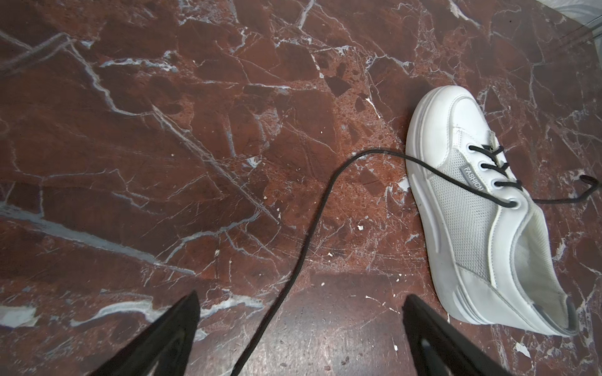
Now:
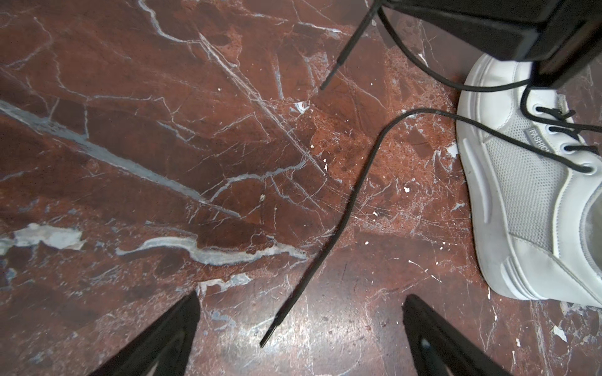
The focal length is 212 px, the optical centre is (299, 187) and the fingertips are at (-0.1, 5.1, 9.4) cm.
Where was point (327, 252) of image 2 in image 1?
[284, 298]
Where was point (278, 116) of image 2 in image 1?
[231, 173]
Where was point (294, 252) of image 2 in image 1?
[250, 302]
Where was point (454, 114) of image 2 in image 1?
[402, 151]
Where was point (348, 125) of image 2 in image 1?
[300, 173]
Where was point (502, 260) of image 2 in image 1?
[453, 288]
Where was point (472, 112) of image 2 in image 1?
[417, 150]
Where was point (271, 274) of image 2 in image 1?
[227, 326]
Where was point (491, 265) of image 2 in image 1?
[445, 293]
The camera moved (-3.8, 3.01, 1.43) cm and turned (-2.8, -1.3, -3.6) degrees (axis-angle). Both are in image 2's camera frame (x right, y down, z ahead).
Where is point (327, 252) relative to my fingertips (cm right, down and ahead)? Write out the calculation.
Same point in image 1: (284, 298)
Lens distortion: small
Without the rotation = (284, 298) rotated by (2.8, 1.3, 3.6) degrees = (283, 284)
Parallax in x = 283 - 327 = -44 px
Pixels from centre = 283 - 299 = -16 px
Depth = (focal length * move right - pixels from centre * move ahead) / parallax = (212 * (-3.8) - (-16) * 1.43) / (-44) = (-805.6 - (-22.88)) / (-44) = -782.72 / (-44) = 17.8 cm
Right of the camera: about 2.4 cm
Down from the camera: about 5.2 cm
Offset = (right, down, depth) - fingertips = (2.4, 5.2, 17.8) - (-0.1, 5.1, 9.4) = (2.5, 0.1, 8.4) cm
Is that point where the fingertips would close? no
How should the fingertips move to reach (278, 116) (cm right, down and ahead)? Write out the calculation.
Same point in image 1: (231, 173)
Lens distortion: small, but non-square pixels can throw off triangulation
Depth by eye: about 17.4 cm
Right of the camera: about -1.7 cm
Down from the camera: about -5.4 cm
Offset = (right, down, depth) - fingertips = (-1.7, -5.4, 17.4) - (-0.1, 5.1, 9.4) = (-1.6, -10.5, 8.0) cm
Is that point where the fingertips would close? no
